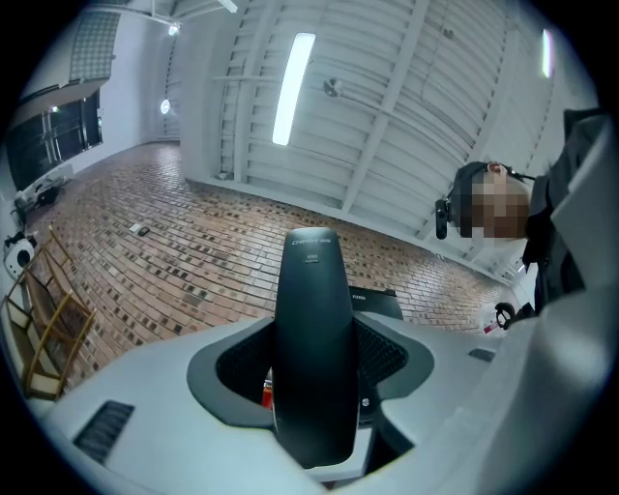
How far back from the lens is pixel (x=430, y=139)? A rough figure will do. 1.3 m.
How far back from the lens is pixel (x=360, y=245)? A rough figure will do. 1.5 m.
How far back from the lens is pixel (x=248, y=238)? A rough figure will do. 1.1 m.
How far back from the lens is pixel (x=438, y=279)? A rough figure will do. 1.5 m.
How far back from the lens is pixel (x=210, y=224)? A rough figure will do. 1.1 m.
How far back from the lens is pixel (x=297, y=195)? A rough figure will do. 2.1 m.
